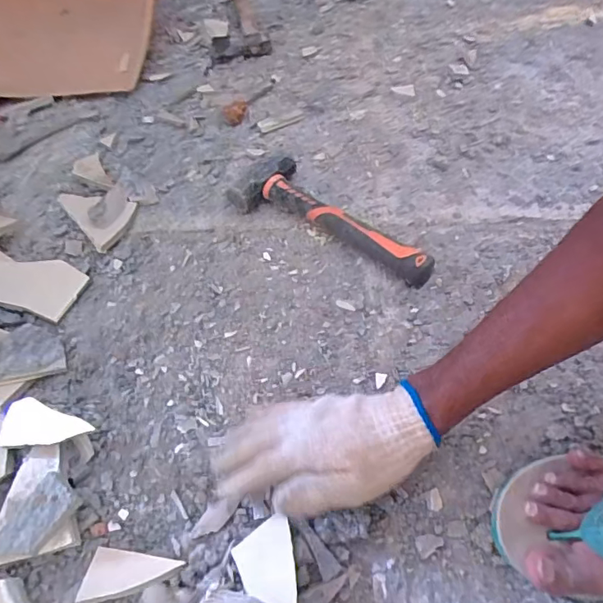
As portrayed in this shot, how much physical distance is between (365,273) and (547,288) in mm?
235

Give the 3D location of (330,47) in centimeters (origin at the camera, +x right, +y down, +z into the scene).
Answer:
(4.9, -43.3, 86.0)

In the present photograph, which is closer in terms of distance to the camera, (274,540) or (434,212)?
(274,540)

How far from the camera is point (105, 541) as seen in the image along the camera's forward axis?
0.44m

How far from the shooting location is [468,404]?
41.1 cm

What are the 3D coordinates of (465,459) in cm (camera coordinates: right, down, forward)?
(15.3, 14.7, 46.4)

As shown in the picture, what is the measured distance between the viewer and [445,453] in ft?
1.54

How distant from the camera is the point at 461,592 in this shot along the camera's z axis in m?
0.40

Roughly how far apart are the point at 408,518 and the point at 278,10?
868mm

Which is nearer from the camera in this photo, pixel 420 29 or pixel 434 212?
pixel 434 212

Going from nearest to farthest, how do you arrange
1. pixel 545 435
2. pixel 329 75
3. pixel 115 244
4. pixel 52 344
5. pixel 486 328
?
pixel 486 328
pixel 545 435
pixel 52 344
pixel 115 244
pixel 329 75

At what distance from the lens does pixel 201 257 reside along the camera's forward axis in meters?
0.61

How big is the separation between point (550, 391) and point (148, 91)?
700mm

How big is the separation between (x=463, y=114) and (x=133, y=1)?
549 millimetres

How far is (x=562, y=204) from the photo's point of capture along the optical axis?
2.094 ft

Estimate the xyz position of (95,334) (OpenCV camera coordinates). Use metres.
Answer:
(-0.231, 0.037, 0.564)

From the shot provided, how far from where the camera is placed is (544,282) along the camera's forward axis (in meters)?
0.40

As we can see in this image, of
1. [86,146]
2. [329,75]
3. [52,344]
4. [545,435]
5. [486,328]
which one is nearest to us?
[486,328]

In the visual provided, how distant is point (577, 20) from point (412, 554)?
0.96m

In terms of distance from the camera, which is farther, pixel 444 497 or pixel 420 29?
pixel 420 29

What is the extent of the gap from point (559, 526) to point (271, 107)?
0.64m

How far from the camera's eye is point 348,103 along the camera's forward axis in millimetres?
782

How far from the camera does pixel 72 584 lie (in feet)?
1.38
